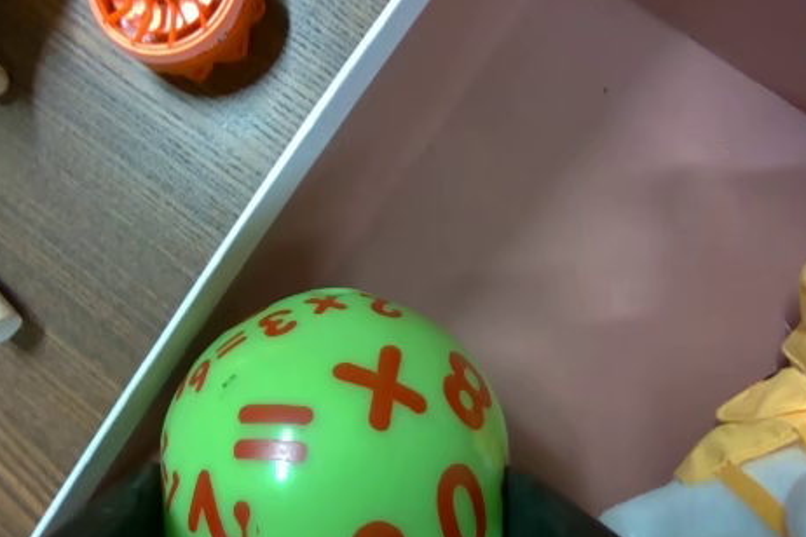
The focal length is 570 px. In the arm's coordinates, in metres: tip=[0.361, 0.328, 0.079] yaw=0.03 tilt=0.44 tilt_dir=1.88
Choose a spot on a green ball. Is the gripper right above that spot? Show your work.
Green ball: pixel (335, 433)
Where the gripper would land: (346, 491)
Error right in the picture ~ 0.001 m
Error up in the picture ~ 0.015 m
Picture right, in the arm's axes = (cos(yaw), sin(yaw)) = (cos(0.03), sin(0.03)) = (1.000, 0.030)
Picture up, in the arm's axes = (-sin(yaw), cos(yaw)) = (-0.030, 1.000)
Move = error right * picture right + error up * picture up = 0.001 * (1.000, 0.030) + 0.015 * (-0.030, 1.000) = (0.001, 0.015) m
New position = tip + move = (0.361, 0.328) + (0.001, 0.015) = (0.362, 0.343) m
Length of the move = sqrt(0.001**2 + 0.015**2) = 0.015 m
Lined up (within 0.02 m)? 0.015 < 0.02, so yes
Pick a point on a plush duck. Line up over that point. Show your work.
Plush duck: pixel (777, 522)
Where the gripper would land: (346, 491)
Error right in the picture ~ 0.088 m
Error up in the picture ~ -0.015 m
Picture right, in the arm's axes = (cos(yaw), sin(yaw)) = (cos(0.03), sin(0.03)) = (1.000, 0.030)
Picture up, in the arm's axes = (-sin(yaw), cos(yaw)) = (-0.030, 1.000)
Move = error right * picture right + error up * picture up = 0.088 * (1.000, 0.030) + (-0.015) * (-0.030, 1.000) = (0.088, -0.012) m
New position = tip + move = (0.361, 0.328) + (0.088, -0.012) = (0.449, 0.316) m
Length of the move = sqrt(0.088**2 + (-0.012)**2) = 0.089 m
Lined up already (within 0.02 m)? 0.089 >= 0.02, so no
